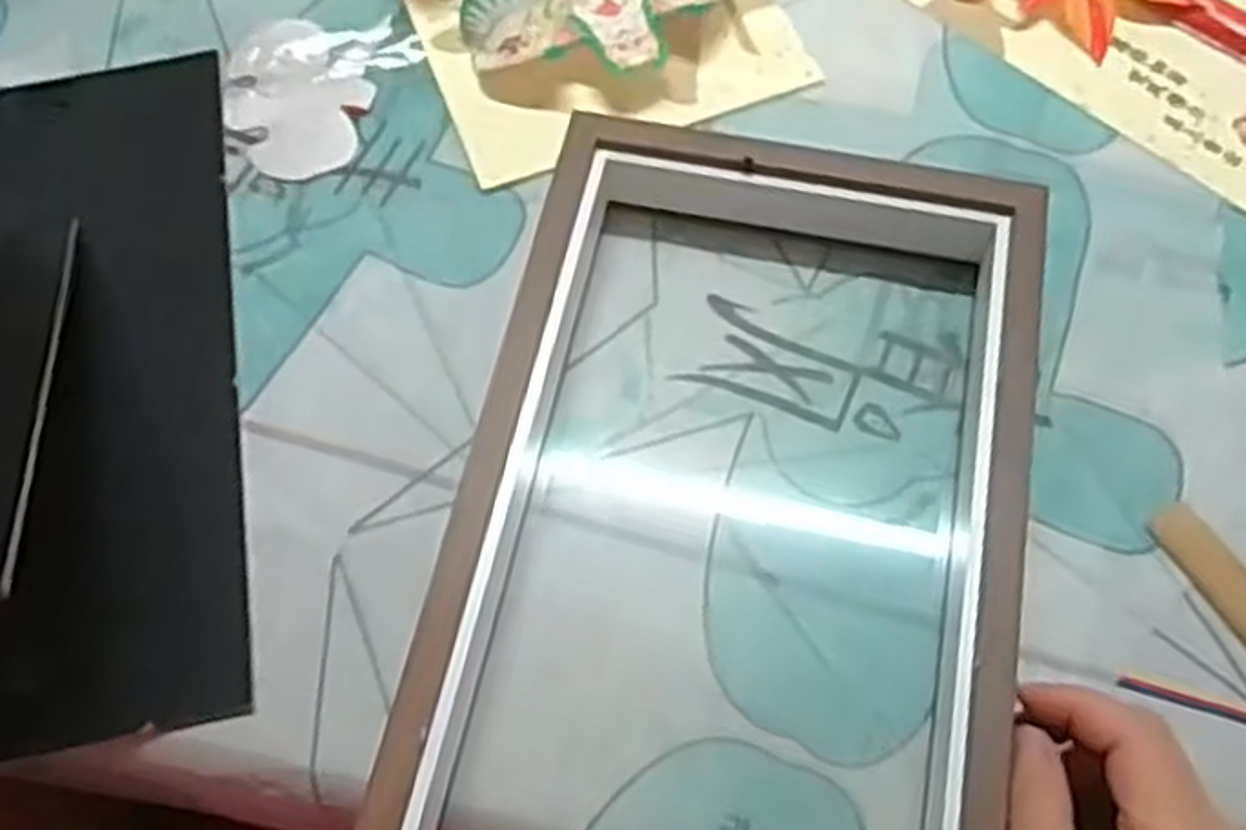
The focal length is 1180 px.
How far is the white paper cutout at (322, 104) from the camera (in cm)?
56.8
